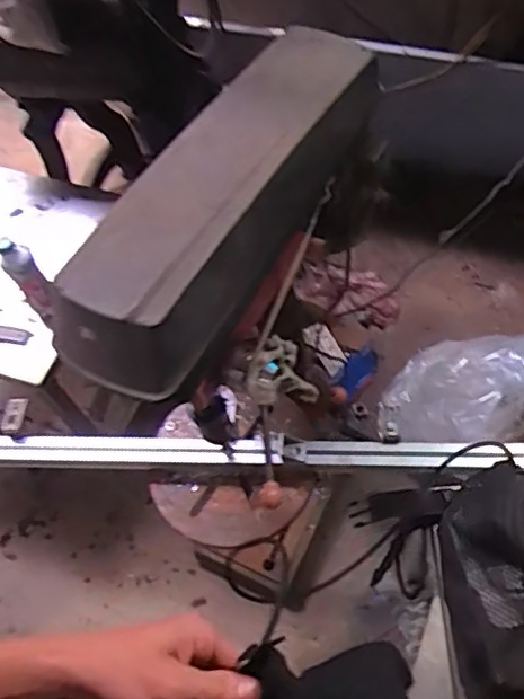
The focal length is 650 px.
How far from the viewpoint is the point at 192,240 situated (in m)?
0.647

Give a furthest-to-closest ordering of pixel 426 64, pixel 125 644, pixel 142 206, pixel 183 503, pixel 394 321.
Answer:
pixel 394 321, pixel 426 64, pixel 183 503, pixel 142 206, pixel 125 644

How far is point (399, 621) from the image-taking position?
1.007 metres

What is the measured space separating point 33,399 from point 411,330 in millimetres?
918

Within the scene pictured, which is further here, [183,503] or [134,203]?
[183,503]

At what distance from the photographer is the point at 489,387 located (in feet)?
4.534

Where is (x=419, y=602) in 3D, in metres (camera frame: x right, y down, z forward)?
(0.244, 0.389, 1.002)

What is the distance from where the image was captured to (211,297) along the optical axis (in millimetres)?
633

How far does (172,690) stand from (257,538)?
61.1 centimetres

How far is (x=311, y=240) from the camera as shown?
884 mm

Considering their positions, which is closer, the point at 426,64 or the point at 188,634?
the point at 188,634

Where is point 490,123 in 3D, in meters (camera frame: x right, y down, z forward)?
(0.564, -0.557, 1.548)

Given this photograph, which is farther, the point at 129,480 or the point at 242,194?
the point at 129,480

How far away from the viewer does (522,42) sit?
1473 mm

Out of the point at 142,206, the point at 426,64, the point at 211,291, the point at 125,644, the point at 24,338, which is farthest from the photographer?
the point at 426,64

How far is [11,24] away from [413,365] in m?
1.074

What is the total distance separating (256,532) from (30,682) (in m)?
0.623

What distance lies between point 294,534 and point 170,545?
0.278 m

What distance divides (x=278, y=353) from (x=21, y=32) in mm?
777

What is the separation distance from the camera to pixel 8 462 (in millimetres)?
1134

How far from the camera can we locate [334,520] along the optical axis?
1.432m

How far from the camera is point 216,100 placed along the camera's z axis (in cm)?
75.7

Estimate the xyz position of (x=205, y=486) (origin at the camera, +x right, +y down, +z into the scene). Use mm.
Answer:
(-90, 224, 1092)
